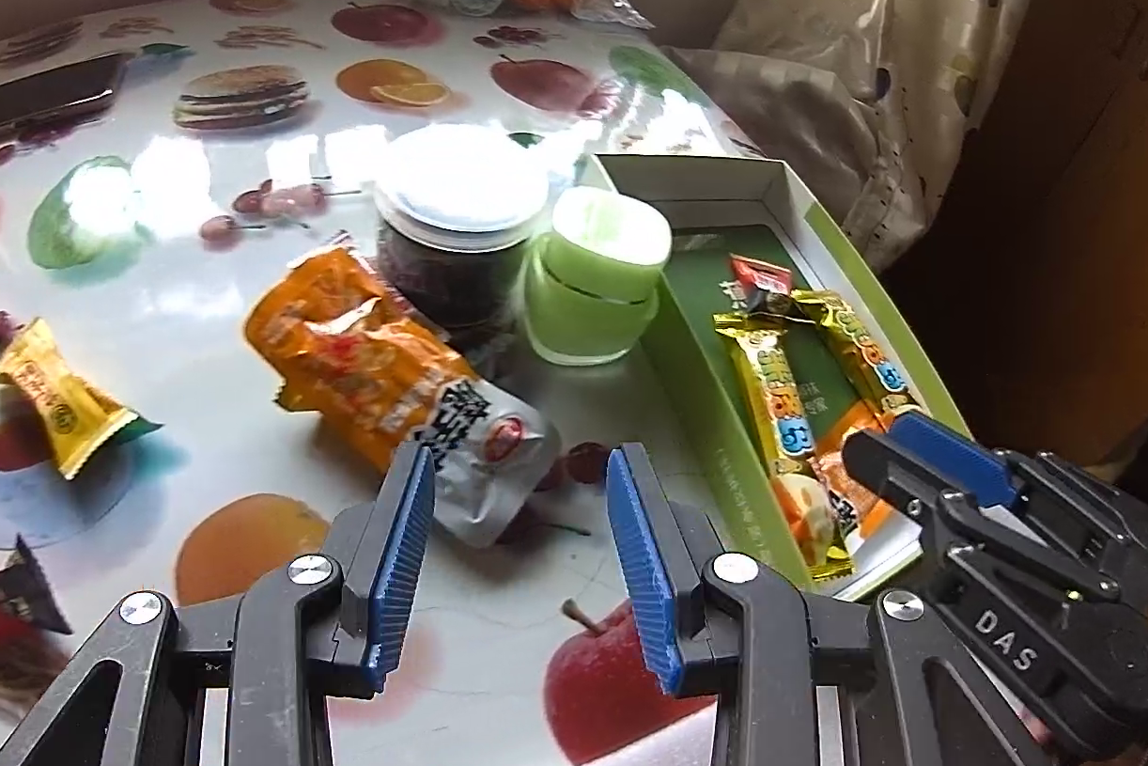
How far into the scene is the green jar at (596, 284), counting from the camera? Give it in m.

The depth of the green jar at (596, 284) is 0.215 metres.

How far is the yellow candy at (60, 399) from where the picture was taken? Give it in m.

The estimated depth of the yellow candy at (60, 399) from the camera is 0.171 metres.

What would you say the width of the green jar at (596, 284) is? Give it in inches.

In reality, the green jar at (596, 284) is 2.1 inches wide.

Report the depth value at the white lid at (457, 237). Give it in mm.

The distance from the camera to the white lid at (457, 237) is 212 millimetres.

